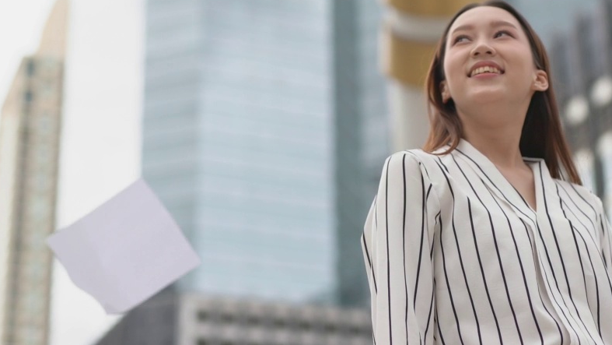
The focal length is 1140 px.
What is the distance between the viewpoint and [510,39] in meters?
2.81

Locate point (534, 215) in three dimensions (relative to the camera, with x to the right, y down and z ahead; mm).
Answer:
(536, 100, 2645)

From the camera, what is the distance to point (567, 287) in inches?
100

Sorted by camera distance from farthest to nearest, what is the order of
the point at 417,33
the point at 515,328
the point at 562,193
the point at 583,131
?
1. the point at 583,131
2. the point at 417,33
3. the point at 562,193
4. the point at 515,328

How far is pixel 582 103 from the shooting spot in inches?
2653

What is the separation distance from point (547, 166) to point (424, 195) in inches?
21.1

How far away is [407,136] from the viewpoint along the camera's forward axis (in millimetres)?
7192

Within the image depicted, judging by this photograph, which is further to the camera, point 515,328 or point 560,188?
point 560,188

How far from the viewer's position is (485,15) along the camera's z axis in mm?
2855

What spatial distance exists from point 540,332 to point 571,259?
273 millimetres

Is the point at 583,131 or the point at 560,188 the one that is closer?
the point at 560,188

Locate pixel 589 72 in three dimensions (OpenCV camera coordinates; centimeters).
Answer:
(1687, -593, 6702)

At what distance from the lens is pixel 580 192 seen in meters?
2.92

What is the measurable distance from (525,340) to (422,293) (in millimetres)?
255

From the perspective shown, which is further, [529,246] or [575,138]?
[575,138]

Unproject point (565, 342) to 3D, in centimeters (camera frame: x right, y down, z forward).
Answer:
(54, 35, 235)

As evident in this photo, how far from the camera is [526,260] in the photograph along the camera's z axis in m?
2.50

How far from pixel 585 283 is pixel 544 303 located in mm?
177

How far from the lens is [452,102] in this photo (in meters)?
2.95

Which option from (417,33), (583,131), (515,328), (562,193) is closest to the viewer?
(515,328)

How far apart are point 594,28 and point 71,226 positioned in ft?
221

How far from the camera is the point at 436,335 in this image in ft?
8.27

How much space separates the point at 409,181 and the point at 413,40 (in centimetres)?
522
